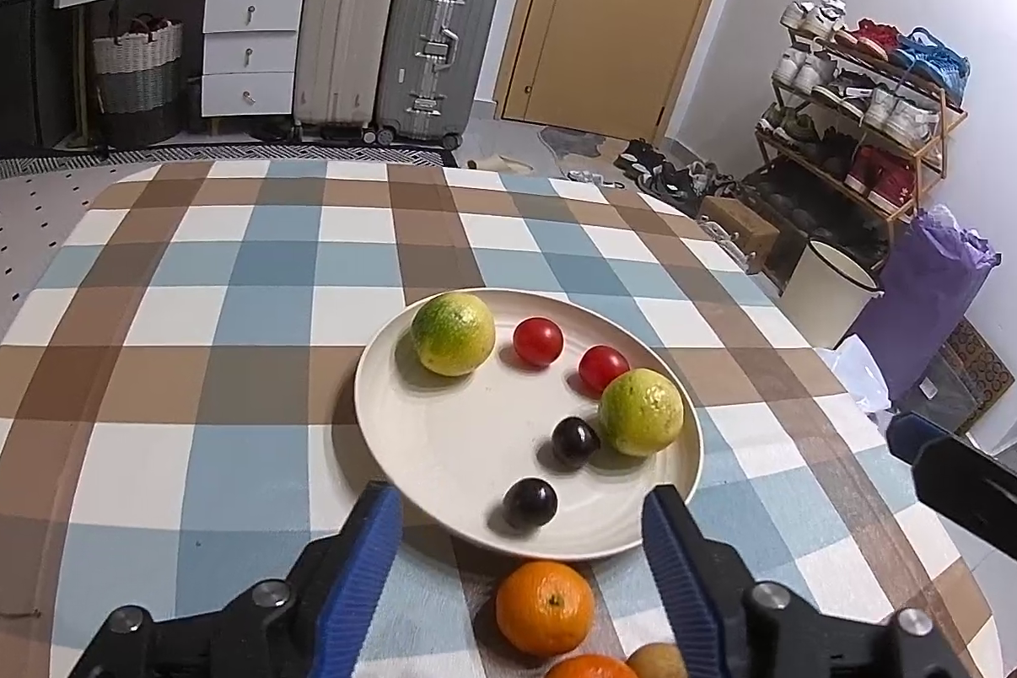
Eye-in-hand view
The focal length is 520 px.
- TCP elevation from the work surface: 4.4 inches
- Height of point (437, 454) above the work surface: 0.0 inches
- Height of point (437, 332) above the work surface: 1.6 inches
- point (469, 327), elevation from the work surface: 1.8 inches
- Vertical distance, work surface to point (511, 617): 1.0 inches
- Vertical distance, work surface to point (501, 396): 0.0 inches
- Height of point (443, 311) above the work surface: 1.9 inches
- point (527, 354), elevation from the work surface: 0.6 inches
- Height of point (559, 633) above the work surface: 1.1 inches
